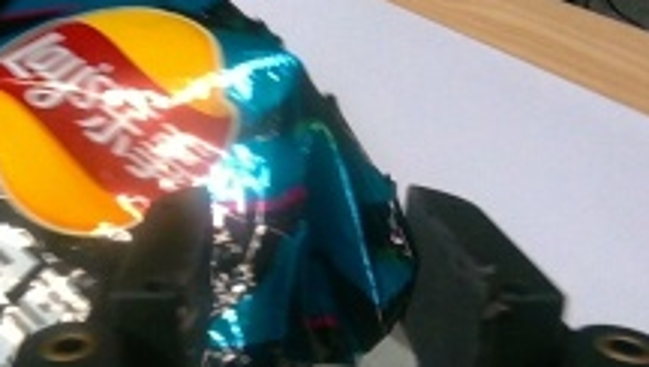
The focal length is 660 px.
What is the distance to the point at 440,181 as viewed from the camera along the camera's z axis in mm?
284

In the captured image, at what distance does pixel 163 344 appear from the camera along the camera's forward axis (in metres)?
0.08

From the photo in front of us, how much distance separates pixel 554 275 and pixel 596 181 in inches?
1.97

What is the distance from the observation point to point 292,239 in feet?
0.41

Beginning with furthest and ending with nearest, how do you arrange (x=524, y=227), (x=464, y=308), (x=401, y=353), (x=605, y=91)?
(x=605, y=91) → (x=524, y=227) → (x=401, y=353) → (x=464, y=308)

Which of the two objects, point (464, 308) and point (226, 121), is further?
point (226, 121)

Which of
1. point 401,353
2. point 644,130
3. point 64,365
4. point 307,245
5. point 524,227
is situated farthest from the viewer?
point 644,130

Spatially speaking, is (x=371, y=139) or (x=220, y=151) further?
(x=371, y=139)

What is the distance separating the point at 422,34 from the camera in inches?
13.73

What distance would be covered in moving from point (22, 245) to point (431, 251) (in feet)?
0.29

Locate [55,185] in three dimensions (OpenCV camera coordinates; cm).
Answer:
(-6.0, 0.0, 14.0)

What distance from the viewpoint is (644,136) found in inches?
11.50

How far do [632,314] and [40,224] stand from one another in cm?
20.0

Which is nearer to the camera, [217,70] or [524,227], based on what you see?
[217,70]

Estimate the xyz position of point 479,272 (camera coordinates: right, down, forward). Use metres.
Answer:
(0.019, 0.011, 0.085)

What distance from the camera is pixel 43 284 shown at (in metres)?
0.13

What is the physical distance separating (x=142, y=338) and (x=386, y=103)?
0.829ft

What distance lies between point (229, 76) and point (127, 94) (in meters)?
0.02

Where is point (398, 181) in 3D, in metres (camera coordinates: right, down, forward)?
(0.030, 0.000, 0.285)

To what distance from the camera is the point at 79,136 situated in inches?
5.67

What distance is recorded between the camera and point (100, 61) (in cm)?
15.3

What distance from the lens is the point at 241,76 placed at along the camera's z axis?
0.14 metres

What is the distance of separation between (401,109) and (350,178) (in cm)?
19.9
